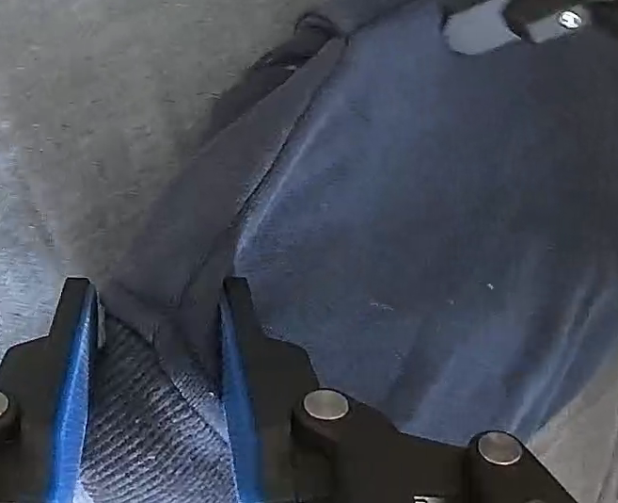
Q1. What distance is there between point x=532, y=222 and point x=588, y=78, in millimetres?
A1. Roughly 65 mm.

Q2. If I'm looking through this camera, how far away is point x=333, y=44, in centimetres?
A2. About 15.8 cm from the camera.

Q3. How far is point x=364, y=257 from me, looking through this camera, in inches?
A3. Somewhere near 6.3 in.

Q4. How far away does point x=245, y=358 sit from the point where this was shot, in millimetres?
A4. Estimated at 96 mm.

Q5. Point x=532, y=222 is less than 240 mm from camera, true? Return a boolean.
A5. true

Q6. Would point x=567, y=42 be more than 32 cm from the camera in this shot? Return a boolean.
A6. false

